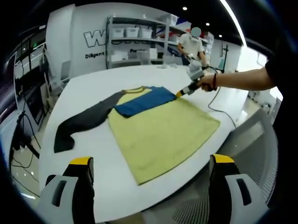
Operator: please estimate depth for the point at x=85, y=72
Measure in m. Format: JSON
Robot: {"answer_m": 2.016}
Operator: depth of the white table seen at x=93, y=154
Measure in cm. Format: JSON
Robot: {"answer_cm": 20.8}
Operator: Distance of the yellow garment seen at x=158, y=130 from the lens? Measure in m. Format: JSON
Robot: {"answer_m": 0.296}
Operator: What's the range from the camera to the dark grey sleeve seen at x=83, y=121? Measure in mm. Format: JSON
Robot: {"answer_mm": 289}
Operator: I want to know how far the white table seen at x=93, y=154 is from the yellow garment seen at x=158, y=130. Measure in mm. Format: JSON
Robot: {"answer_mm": 201}
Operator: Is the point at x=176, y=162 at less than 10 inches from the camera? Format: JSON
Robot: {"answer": true}
